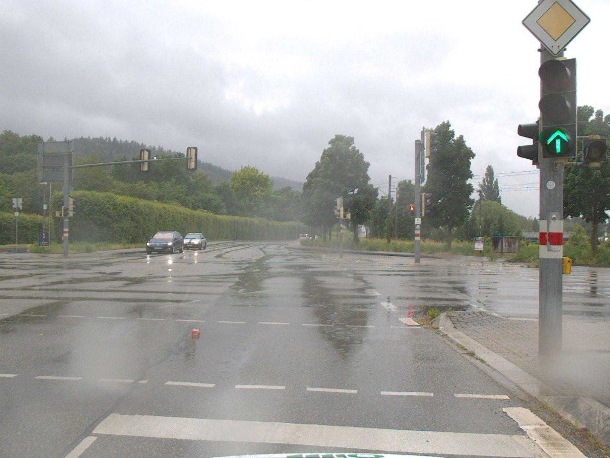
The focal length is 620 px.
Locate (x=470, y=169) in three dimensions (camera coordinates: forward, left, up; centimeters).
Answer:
(4641, -1249, 426)

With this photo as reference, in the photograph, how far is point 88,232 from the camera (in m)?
48.2

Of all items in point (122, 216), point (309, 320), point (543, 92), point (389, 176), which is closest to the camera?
point (543, 92)

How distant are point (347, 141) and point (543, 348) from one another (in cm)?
4737

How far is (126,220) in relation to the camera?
5190cm

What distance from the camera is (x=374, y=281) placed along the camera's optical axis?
18.6 metres

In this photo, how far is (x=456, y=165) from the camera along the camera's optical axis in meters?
44.4

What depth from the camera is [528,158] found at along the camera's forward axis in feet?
25.7

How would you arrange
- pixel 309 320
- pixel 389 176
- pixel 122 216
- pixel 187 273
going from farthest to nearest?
pixel 389 176 > pixel 122 216 > pixel 187 273 > pixel 309 320

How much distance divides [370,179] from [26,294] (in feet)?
141

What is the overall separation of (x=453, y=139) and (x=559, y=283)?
2806 cm

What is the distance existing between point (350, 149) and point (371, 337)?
149 feet

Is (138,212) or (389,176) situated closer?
(138,212)

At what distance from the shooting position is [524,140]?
782 centimetres

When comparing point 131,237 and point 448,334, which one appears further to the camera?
point 131,237

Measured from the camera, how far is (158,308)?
11645mm

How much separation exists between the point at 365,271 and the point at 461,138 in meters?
25.2

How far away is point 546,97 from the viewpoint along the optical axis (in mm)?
7507

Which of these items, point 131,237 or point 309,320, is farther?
point 131,237

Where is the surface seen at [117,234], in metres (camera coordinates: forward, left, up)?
(50.43, 15.39, -0.44)

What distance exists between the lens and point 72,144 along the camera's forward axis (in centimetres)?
3829

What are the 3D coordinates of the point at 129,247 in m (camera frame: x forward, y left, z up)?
(46.65, 13.30, -1.32)

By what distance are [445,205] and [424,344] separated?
38.4m
